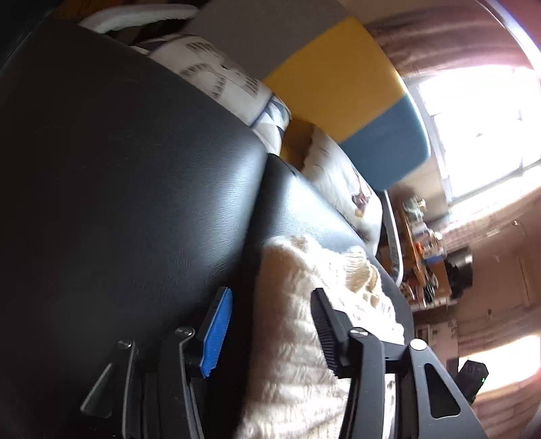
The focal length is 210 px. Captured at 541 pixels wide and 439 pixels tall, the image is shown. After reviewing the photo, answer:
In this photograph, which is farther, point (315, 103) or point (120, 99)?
point (315, 103)

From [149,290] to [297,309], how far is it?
97 millimetres

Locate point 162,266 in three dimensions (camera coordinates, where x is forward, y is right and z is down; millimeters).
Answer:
(123, -70, 19)

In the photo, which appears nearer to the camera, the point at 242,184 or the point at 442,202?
the point at 242,184

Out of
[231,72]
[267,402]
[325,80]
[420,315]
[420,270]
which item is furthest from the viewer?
[420,315]

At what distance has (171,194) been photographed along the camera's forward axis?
143 millimetres

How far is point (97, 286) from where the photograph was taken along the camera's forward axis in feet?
0.287

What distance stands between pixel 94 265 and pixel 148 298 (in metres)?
0.040

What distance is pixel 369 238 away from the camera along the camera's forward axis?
30.65 inches

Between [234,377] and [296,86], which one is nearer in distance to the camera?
[234,377]

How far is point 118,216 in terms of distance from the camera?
0.109 m

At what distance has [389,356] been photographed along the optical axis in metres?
0.068

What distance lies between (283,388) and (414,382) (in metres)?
0.083

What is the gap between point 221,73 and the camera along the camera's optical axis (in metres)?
0.376

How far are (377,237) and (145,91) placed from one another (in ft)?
2.981

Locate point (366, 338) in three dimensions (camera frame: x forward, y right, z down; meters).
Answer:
(0.073, 0.040, 0.042)

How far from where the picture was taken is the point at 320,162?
2.044ft

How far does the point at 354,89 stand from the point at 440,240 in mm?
1336

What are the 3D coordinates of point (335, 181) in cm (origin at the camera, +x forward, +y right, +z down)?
(63.1, 21.3, -17.9)

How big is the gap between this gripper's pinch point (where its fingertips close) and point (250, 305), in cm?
4.1

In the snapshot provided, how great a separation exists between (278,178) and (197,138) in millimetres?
109

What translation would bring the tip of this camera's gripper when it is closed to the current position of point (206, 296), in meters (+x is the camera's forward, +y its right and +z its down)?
(0.008, -0.044, 0.007)

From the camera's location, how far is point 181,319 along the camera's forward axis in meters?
0.120

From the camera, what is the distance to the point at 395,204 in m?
1.257

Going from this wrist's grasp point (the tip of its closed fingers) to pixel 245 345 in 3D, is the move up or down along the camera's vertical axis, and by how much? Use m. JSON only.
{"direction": "down", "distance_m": 0.048}

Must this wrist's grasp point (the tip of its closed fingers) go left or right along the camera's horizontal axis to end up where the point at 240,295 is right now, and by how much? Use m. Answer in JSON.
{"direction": "left", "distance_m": 0.023}

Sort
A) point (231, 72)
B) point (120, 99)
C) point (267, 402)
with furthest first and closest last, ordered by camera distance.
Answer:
point (231, 72), point (120, 99), point (267, 402)
